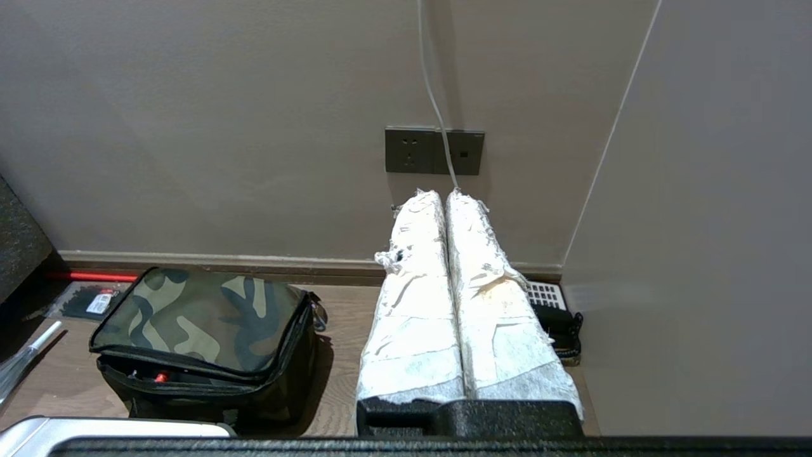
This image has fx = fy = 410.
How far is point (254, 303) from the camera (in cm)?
72.9
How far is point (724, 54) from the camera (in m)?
0.473
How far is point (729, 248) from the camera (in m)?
0.457
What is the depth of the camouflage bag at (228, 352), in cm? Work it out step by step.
Actual size: about 41.0 cm
Edge pixels: (95, 330), (331, 369)
Size in the image = sqrt((331 - 95)^2 + (369 - 330)^2) = 239 px
Distance = focal length * actual size / size in the image = 410 * 41.0 / 239 = 70.3 cm
